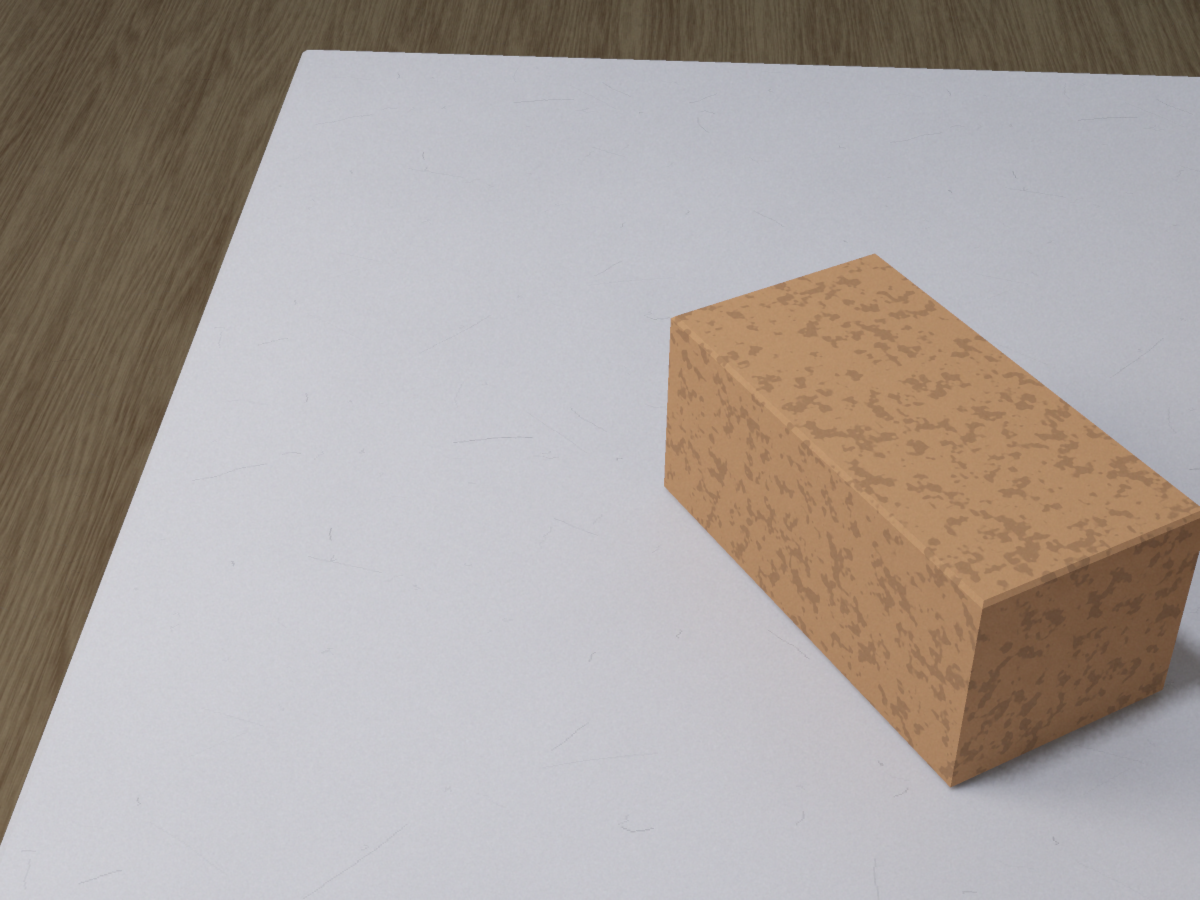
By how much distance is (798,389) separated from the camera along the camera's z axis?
1.146ft

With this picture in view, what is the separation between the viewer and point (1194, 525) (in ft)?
1.060

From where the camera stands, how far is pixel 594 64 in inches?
21.60

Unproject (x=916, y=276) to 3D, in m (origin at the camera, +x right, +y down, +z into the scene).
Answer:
(0.076, -0.042, 0.461)

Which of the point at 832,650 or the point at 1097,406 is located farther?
the point at 1097,406

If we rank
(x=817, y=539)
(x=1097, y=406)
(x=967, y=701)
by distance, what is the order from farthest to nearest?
(x=1097, y=406) → (x=817, y=539) → (x=967, y=701)

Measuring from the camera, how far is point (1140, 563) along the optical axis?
321mm

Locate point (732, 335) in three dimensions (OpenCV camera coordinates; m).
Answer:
(0.025, -0.022, 0.363)

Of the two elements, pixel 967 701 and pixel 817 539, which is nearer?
pixel 967 701

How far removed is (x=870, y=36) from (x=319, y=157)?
2.031m

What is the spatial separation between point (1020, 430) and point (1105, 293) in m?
0.129

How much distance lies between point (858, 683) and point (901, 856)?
0.126 feet

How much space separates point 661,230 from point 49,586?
48.22 inches

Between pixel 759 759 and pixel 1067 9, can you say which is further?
pixel 1067 9

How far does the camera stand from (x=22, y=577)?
1.602 m

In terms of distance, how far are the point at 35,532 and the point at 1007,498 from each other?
1.436m

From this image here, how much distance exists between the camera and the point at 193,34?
7.950 ft

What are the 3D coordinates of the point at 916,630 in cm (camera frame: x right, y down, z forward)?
(5.4, 3.1, 32.4)

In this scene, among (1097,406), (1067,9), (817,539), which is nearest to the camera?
(817,539)

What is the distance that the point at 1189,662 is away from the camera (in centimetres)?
35.6

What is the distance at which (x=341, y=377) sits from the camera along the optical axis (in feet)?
1.394

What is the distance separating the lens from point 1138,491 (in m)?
0.327
